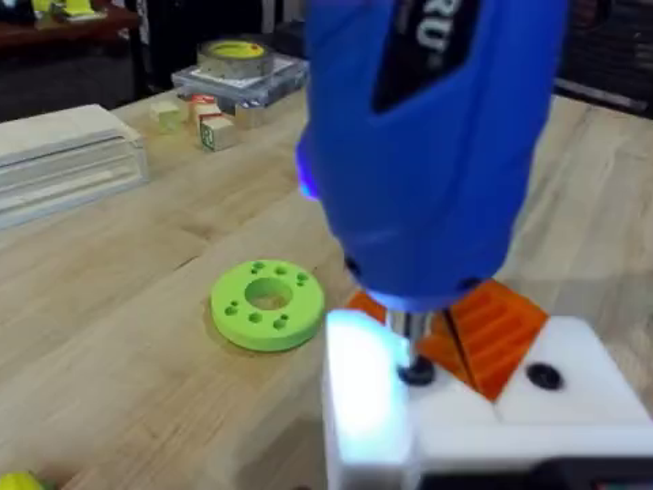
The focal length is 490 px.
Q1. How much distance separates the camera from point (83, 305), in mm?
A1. 383 millimetres

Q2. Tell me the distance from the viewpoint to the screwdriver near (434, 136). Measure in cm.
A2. 8.2 centimetres

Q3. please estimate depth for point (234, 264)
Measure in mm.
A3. 440 millimetres

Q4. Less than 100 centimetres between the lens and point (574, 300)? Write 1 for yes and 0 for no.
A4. 1

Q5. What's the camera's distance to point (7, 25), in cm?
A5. 128.7 centimetres

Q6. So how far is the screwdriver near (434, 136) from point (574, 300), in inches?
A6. 16.6 inches

